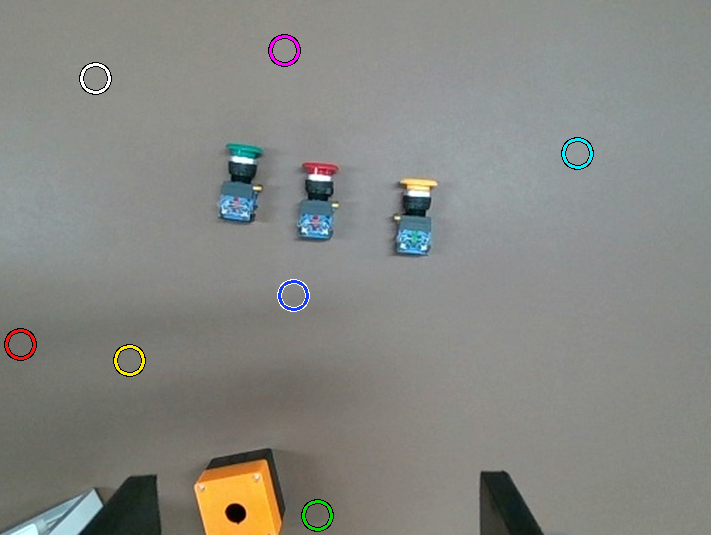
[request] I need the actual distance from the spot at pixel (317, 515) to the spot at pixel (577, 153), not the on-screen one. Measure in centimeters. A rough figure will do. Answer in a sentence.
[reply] The distance from the spot at pixel (317, 515) to the spot at pixel (577, 153) is 50 centimeters.
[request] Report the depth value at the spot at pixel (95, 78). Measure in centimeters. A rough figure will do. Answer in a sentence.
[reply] Relative to the camera, the spot at pixel (95, 78) sits at a depth of 59 centimeters.
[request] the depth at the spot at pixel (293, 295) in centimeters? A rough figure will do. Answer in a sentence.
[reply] The camera sees the spot at pixel (293, 295) at a depth of 60 centimeters.
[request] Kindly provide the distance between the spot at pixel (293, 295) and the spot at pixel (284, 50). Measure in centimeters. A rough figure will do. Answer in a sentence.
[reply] The spot at pixel (293, 295) and the spot at pixel (284, 50) are 26 centimeters apart.
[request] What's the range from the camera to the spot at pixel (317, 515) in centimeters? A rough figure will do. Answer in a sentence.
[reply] Seen from the camera, the spot at pixel (317, 515) lies at a depth of 62 centimeters.
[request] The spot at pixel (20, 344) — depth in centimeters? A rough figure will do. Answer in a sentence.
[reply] The depth of the spot at pixel (20, 344) is 61 centimeters.
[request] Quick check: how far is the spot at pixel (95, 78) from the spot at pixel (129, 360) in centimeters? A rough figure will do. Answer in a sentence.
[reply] As the crow flies, the spot at pixel (95, 78) to the spot at pixel (129, 360) is 31 centimeters.
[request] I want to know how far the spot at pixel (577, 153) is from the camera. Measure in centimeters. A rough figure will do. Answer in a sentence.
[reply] Seen from the camera, the spot at pixel (577, 153) lies at a depth of 58 centimeters.
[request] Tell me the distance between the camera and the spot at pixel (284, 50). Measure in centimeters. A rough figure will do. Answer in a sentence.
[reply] From the viewpoint of this photo, the spot at pixel (284, 50) is 58 centimeters away.
